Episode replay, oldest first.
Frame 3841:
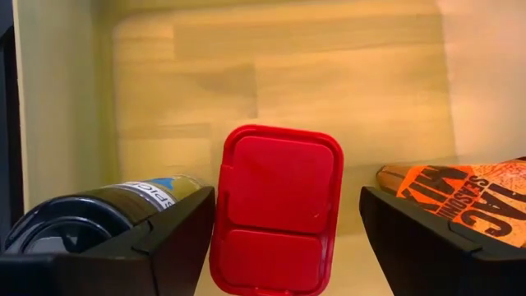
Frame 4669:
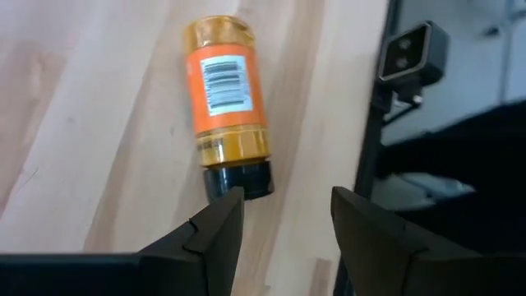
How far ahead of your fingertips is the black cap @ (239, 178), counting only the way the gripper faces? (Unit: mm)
43 mm
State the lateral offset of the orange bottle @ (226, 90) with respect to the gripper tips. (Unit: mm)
Left: 33 mm
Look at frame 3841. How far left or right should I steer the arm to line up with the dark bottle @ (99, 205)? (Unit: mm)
Left: 61 mm
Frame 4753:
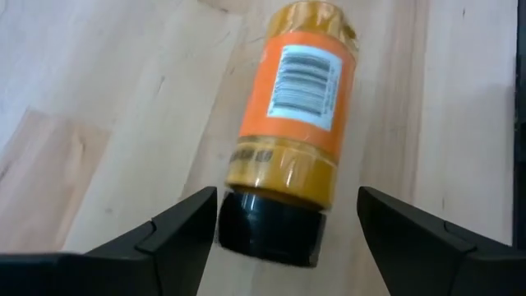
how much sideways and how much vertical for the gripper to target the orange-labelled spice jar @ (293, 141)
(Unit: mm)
Right: 0 mm, then up: 25 mm
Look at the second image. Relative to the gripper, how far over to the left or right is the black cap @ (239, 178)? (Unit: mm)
Left: 25 mm
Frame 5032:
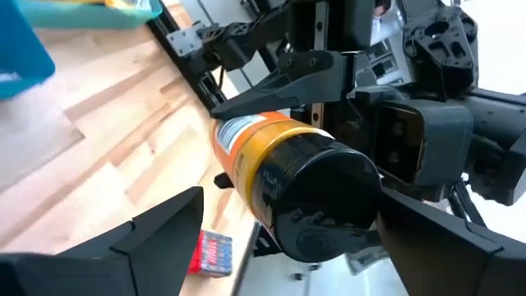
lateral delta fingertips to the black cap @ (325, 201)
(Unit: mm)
Right: 10 mm
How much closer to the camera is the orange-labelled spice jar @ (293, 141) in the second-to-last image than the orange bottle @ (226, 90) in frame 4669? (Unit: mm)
57 mm
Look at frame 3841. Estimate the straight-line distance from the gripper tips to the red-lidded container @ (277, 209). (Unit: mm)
11 mm
